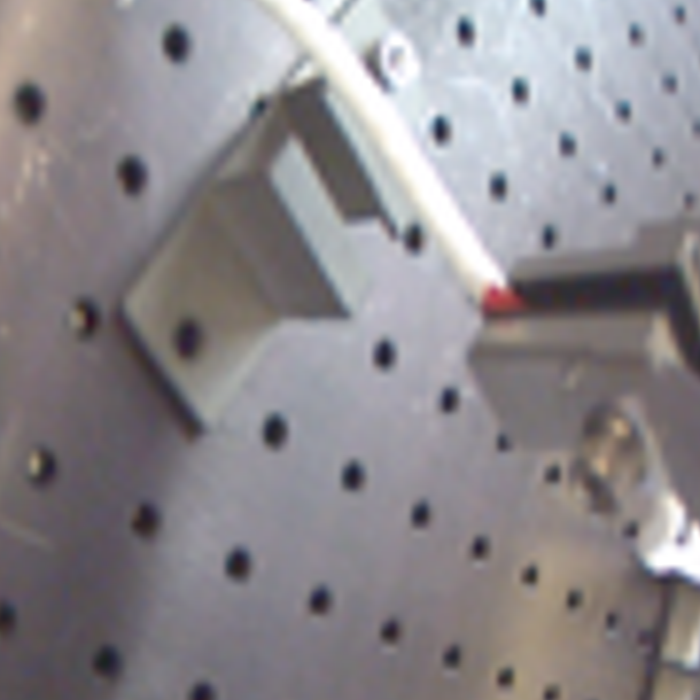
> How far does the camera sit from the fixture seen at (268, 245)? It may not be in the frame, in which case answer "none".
0.167 metres
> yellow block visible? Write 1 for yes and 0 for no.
0
